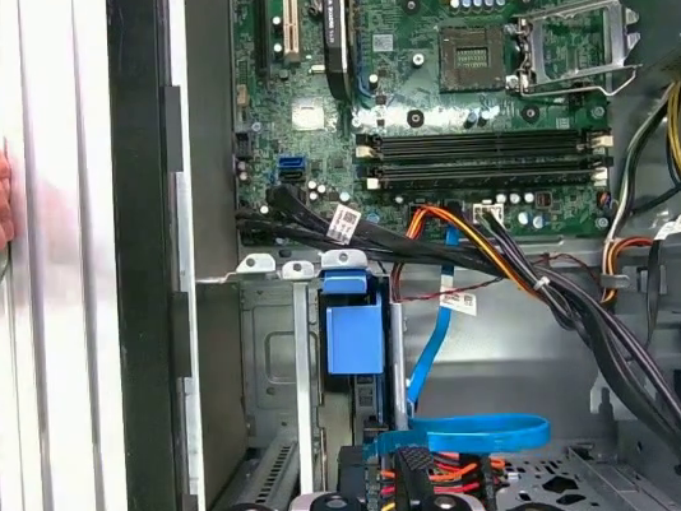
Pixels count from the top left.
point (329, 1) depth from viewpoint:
271 mm
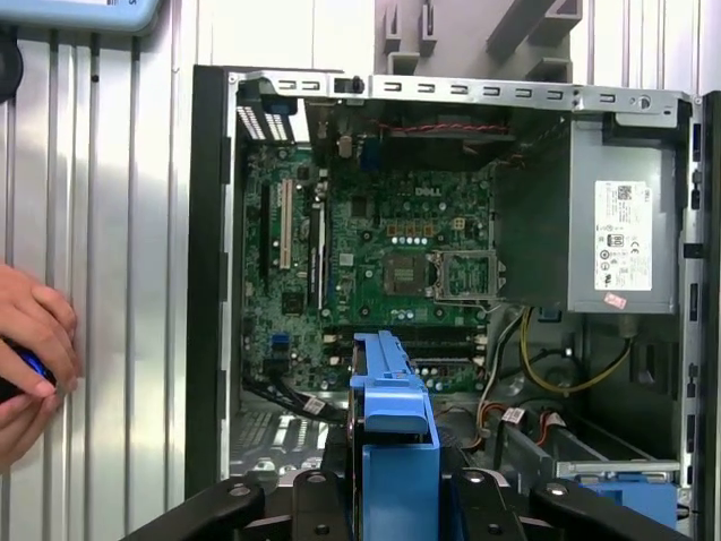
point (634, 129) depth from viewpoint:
310 mm
